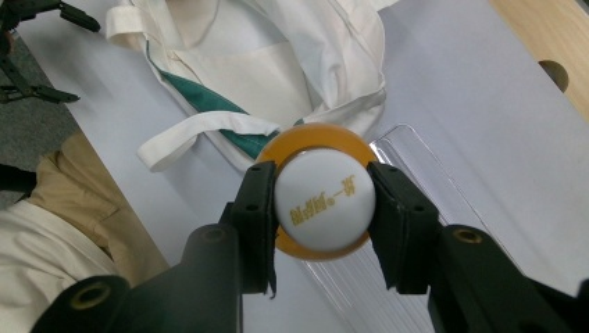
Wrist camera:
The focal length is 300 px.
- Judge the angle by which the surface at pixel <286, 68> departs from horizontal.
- 3°
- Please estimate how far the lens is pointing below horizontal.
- 86°
